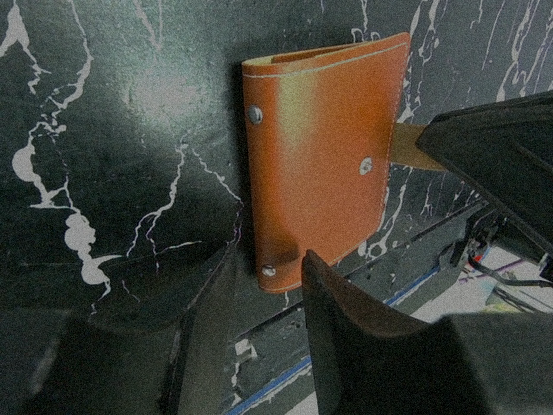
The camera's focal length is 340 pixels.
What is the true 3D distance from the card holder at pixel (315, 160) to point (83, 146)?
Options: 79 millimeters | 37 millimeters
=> 79 millimeters
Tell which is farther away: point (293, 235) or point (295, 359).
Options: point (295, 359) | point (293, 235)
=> point (295, 359)
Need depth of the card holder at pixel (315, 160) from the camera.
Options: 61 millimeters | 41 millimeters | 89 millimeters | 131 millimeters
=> 131 millimeters
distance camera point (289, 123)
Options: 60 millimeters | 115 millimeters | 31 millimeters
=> 115 millimeters
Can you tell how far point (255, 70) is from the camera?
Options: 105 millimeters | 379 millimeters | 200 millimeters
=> 105 millimeters
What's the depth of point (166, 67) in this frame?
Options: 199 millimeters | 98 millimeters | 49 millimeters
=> 98 millimeters
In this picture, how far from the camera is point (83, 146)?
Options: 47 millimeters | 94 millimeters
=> 94 millimeters
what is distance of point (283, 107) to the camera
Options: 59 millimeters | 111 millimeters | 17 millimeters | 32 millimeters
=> 111 millimeters
